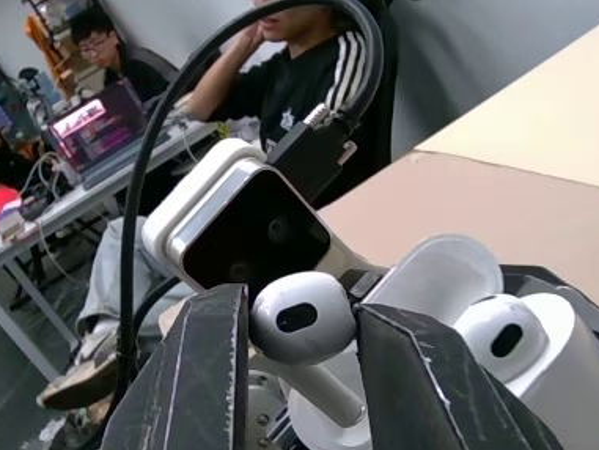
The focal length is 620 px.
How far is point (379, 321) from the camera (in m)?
0.09
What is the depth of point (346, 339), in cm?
10.4
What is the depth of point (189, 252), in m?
0.17
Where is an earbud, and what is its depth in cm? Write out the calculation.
Location: (503, 332)
Endpoints: (480, 301), (527, 368)
Size in the image = √((527 - 480)² + (368 - 301)²) = 82 px
Physical size ≈ 1.5 cm
Depth = focal length · physical size / size in the image = 620 · 1.5 / 82 = 11.3 cm
